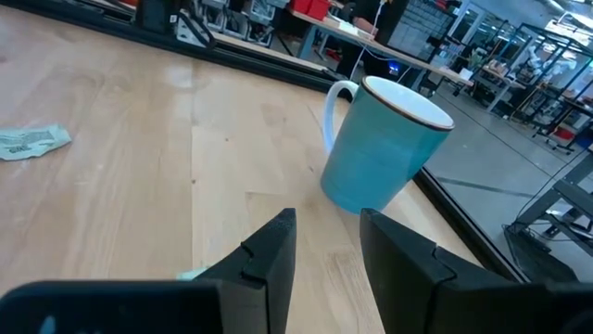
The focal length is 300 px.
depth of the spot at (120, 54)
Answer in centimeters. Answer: 39.8
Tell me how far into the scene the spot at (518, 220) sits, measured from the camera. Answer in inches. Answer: 95.5
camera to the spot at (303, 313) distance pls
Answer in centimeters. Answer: 20.2
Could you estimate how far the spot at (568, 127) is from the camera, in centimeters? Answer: 391.1
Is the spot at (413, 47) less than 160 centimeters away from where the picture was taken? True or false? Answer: False.
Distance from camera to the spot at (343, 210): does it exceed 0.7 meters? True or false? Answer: False.
